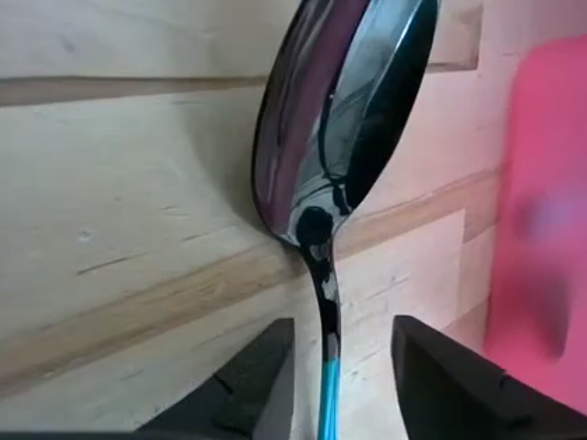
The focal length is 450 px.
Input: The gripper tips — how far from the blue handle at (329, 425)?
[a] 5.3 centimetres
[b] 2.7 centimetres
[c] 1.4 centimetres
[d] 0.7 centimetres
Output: b
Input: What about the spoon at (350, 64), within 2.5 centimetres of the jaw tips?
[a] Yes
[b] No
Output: b
